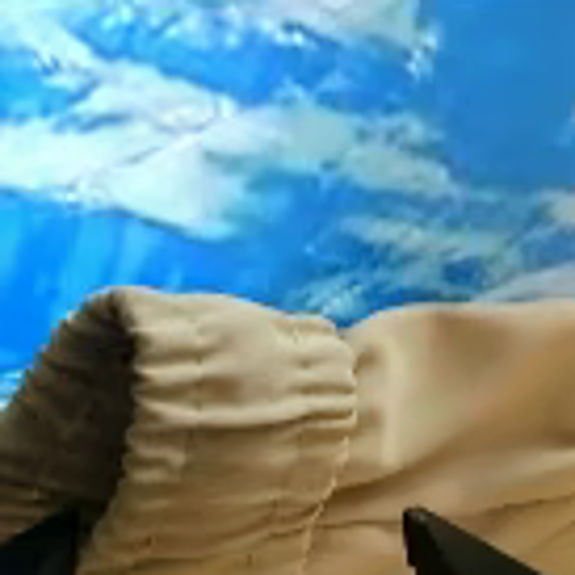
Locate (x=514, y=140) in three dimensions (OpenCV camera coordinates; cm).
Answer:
(5.1, -3.3, 23.3)

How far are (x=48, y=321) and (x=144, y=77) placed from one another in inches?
1.97

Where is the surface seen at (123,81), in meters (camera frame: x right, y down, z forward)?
(-0.031, -0.039, 0.191)

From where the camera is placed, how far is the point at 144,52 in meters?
0.19

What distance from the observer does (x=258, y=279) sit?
0.21 m

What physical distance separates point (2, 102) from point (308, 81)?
6.2cm

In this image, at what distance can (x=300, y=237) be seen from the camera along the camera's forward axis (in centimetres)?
21.4

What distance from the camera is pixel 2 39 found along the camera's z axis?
7.10 inches

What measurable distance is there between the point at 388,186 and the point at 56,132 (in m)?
0.07

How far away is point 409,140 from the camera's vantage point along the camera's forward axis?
0.22m

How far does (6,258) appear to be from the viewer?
188 mm

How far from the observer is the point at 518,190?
0.773 feet

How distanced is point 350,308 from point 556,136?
0.207 ft

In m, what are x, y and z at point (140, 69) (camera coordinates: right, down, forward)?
(-0.028, -0.041, 0.192)

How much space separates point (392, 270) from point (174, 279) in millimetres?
51

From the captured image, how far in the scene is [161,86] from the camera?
195 millimetres

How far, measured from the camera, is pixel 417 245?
22.7 cm
